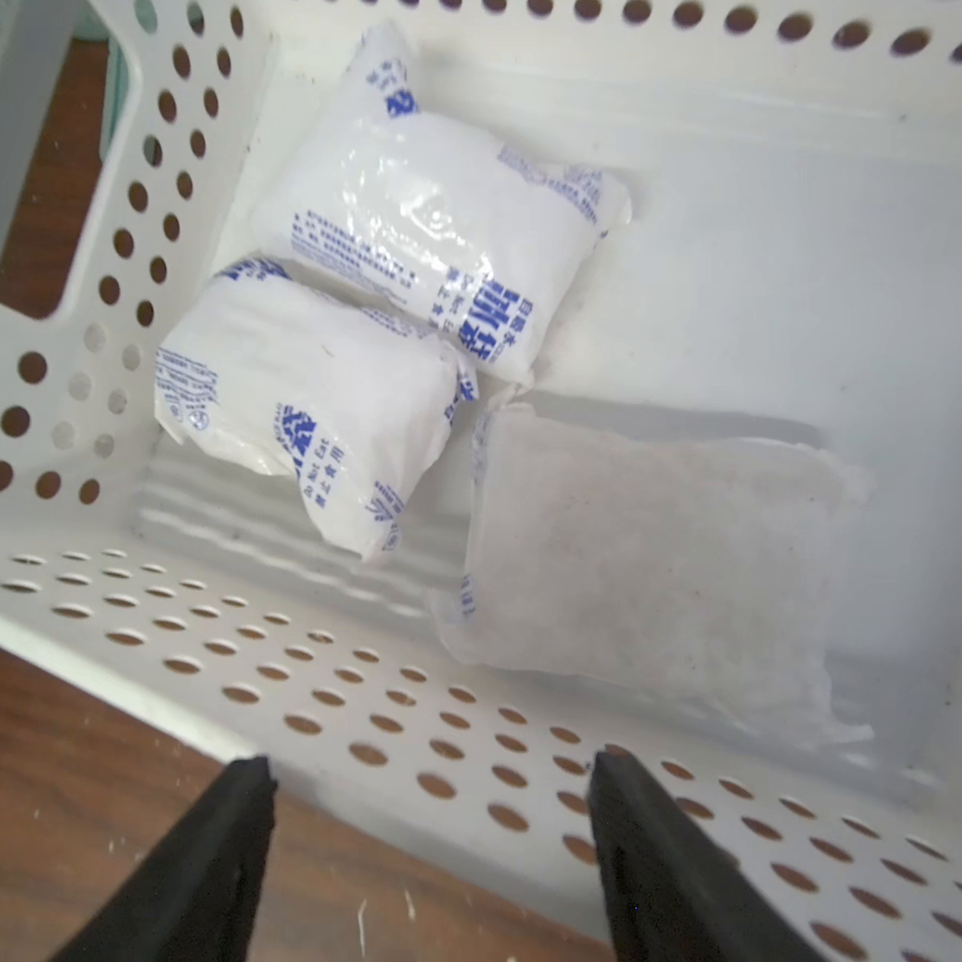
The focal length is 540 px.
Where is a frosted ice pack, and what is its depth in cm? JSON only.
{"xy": [456, 228], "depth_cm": 16.3}
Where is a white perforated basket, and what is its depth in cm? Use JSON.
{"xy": [878, 268], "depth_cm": 17.3}
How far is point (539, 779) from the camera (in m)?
0.117
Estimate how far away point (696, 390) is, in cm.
17.4
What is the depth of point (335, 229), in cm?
17.1
